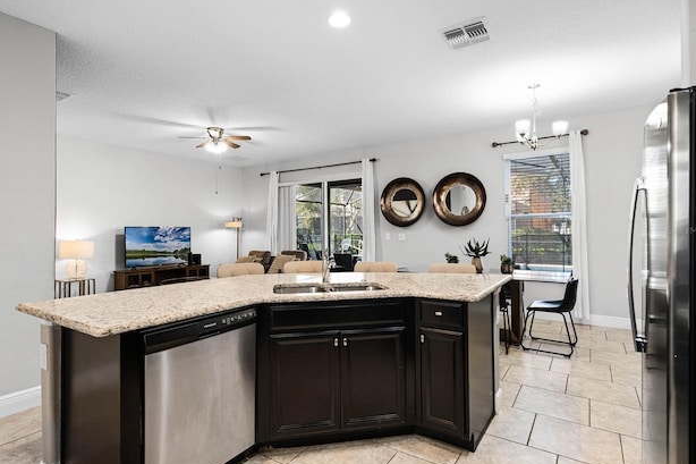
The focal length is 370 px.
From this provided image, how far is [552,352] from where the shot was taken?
394 cm

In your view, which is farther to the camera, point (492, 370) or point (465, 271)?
point (465, 271)

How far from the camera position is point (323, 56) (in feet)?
10.6

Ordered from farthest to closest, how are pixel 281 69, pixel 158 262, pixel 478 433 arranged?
pixel 158 262, pixel 281 69, pixel 478 433

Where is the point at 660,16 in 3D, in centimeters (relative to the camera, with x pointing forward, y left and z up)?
(267, -223, 154)

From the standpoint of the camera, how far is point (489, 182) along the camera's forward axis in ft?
18.5

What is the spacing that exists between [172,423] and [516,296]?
12.0 ft

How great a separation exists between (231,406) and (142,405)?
491mm

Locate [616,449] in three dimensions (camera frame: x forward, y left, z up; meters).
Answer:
(2.19, -1.56, -1.27)

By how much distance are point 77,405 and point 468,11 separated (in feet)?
10.9

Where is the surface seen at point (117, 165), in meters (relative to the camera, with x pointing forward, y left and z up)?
(6.58, 4.10, 1.19)

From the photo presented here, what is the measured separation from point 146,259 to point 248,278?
4.66 metres

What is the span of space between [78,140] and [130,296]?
5391 millimetres

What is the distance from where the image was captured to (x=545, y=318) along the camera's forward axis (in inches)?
210

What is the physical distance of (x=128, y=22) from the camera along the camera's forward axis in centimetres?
272

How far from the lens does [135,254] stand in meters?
6.57

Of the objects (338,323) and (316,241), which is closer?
(338,323)

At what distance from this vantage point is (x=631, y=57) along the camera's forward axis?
331 centimetres

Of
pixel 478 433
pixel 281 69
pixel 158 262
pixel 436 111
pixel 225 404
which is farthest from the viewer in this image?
pixel 158 262

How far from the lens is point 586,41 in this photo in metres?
3.02

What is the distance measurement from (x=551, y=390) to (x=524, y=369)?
48 cm

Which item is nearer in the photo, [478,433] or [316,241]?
[478,433]

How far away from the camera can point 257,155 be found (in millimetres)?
7430
